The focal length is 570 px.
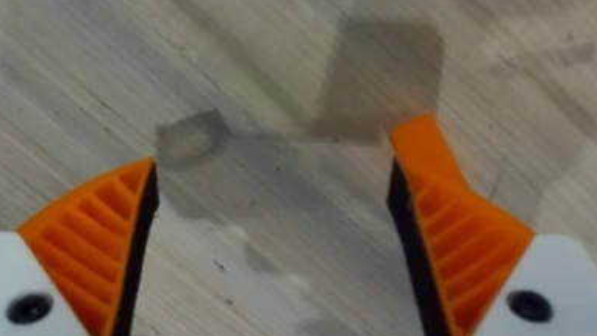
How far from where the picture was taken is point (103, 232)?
0.563 feet

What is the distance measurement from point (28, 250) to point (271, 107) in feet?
0.419

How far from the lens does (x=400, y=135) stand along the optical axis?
0.248m

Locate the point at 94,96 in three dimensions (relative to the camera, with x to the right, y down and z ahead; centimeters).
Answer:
(-9.5, -3.3, 26.0)

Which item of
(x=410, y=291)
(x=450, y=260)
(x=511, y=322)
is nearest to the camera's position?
(x=511, y=322)

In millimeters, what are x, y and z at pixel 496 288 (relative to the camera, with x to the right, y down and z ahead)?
(54, 33, 160)

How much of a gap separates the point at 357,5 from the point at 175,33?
0.079 m

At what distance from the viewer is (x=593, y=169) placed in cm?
26.0

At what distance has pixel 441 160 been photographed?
8.58 inches

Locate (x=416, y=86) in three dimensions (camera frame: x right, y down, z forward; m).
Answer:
(0.051, -0.035, 0.250)

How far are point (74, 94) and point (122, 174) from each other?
0.316 feet

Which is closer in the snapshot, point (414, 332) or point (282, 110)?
point (282, 110)

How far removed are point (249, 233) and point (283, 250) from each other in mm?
19

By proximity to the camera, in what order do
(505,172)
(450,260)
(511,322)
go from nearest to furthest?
(511,322) < (450,260) < (505,172)

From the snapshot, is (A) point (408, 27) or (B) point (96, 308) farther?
(A) point (408, 27)

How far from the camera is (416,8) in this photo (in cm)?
23.7

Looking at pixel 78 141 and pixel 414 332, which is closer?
pixel 78 141

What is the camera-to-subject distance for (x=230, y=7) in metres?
0.241

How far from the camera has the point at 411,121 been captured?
25.4cm

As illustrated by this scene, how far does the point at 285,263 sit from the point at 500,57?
0.139 metres

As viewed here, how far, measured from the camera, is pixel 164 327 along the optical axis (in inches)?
12.18

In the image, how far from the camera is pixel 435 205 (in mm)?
184

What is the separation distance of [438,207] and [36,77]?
19.0 cm
